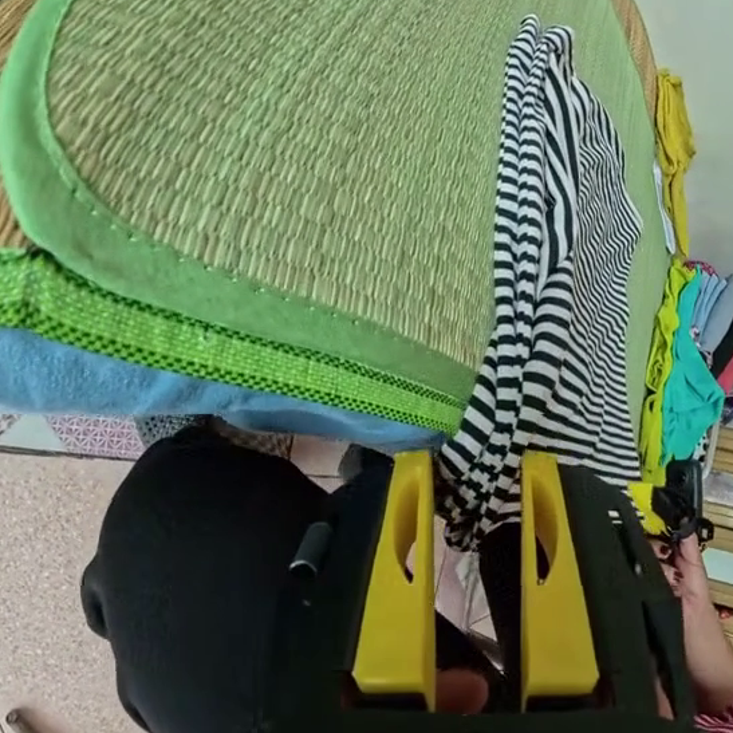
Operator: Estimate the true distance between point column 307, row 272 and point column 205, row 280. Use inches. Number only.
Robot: 1.6
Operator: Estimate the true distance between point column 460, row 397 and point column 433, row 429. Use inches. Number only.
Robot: 1.1
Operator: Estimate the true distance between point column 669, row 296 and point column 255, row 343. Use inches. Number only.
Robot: 52.2
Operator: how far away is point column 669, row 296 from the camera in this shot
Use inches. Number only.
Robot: 38.3
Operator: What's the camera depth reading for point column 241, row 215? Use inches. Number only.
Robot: 5.4
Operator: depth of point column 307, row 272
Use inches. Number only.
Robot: 6.0
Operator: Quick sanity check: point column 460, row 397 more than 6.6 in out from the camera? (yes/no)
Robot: Yes
